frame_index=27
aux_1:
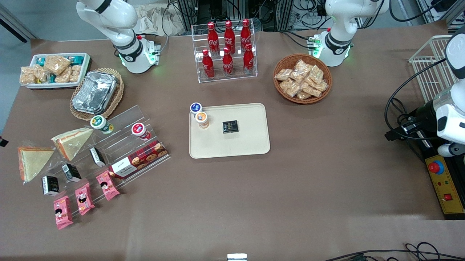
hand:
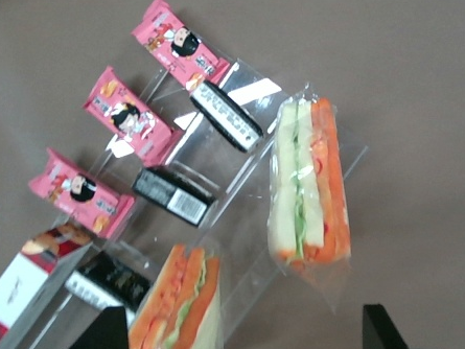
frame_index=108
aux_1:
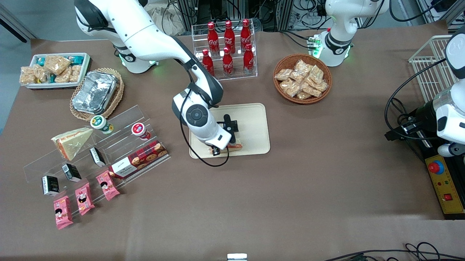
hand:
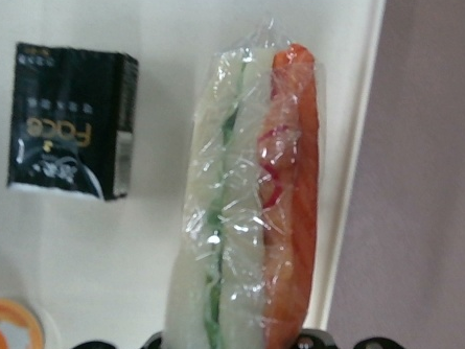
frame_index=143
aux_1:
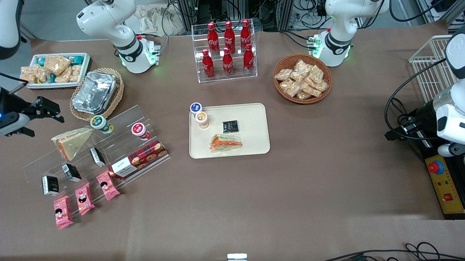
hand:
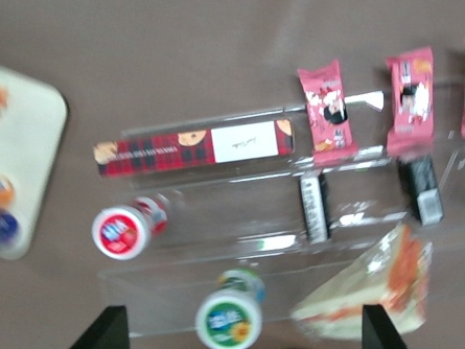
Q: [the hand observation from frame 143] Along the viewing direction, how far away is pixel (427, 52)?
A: 47.5 cm.
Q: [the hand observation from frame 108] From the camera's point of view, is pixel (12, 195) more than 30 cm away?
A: No.
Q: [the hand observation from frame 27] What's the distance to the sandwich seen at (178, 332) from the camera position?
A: 28.9 cm.
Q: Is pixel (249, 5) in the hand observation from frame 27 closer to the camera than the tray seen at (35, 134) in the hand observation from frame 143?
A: Yes.
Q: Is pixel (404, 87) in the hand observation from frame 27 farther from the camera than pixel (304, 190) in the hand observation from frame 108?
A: Yes.
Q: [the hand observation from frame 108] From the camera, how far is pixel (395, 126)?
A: 20.6 cm.
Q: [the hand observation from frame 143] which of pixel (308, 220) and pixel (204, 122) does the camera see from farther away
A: Pixel (204, 122).
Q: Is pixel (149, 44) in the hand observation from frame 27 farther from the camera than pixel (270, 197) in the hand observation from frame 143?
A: No.
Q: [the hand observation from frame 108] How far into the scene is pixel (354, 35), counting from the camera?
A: 20.3 cm.
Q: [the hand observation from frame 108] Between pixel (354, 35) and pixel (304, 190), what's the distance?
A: 12.6 cm.
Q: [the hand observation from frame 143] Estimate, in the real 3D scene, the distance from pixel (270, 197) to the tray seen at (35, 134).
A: 36.1 cm.
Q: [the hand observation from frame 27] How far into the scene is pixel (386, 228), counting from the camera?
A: 49.4 cm.
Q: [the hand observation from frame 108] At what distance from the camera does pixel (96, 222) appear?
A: 23.0 cm.
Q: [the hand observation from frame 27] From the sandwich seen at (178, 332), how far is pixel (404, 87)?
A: 38.5 cm.
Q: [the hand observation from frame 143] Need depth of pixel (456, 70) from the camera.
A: 52.4 cm.
